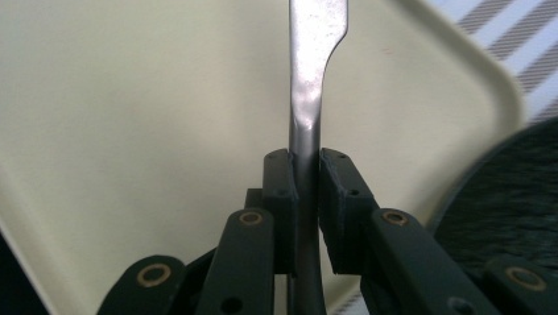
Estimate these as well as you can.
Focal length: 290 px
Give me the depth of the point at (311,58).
Roughly 9.3cm from the viewpoint.
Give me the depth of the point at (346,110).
Roughly 16.7cm from the viewpoint.
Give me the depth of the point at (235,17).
Roughly 18.3cm from the viewpoint.
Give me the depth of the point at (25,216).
Roughly 17.5cm from the viewpoint.
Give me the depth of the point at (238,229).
Roughly 6.7cm from the viewpoint.
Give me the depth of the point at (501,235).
Roughly 13.5cm from the viewpoint.
